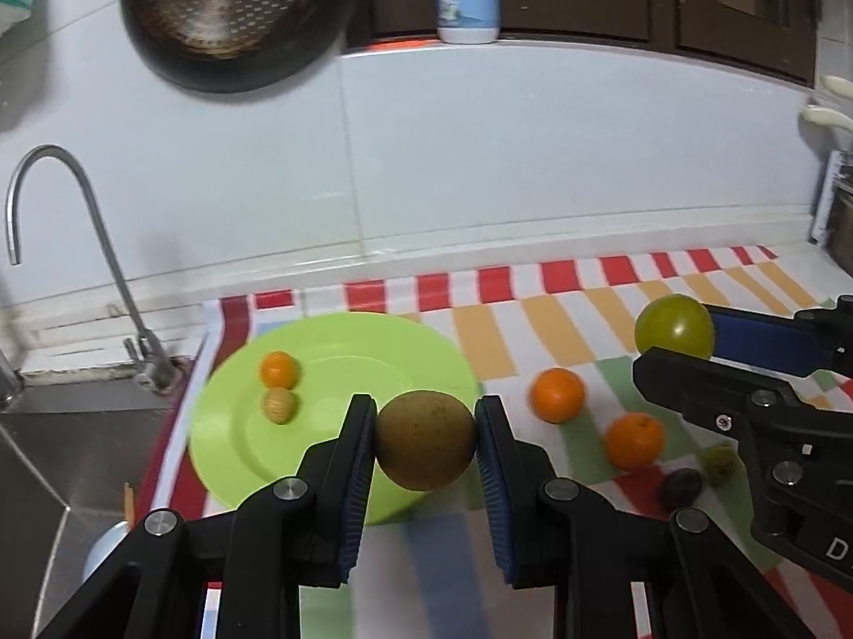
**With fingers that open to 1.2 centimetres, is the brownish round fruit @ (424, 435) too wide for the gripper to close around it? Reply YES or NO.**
YES

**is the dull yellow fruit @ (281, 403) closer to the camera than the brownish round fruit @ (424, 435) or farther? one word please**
farther

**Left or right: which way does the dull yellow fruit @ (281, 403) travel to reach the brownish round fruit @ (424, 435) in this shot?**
right

